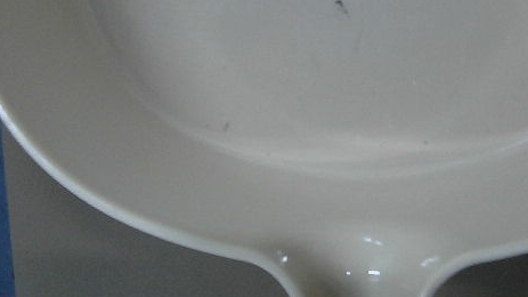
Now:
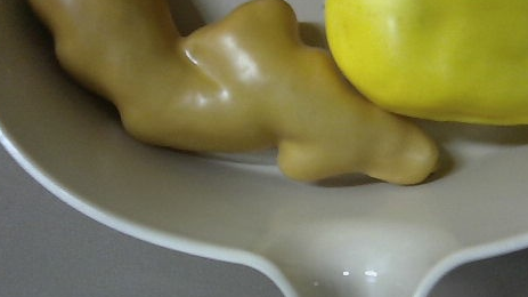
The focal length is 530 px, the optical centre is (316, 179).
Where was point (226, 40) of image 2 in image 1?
out of view
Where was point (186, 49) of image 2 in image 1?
out of view
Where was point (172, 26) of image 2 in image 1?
out of view
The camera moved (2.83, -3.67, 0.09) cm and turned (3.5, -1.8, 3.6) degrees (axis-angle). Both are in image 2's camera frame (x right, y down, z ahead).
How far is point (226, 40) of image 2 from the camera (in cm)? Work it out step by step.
In image 1: out of view, so can't triangulate
Depth by eye: about 15.9 cm
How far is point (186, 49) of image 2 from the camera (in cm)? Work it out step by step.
In image 1: out of view, so can't triangulate
Depth by eye: about 16.4 cm
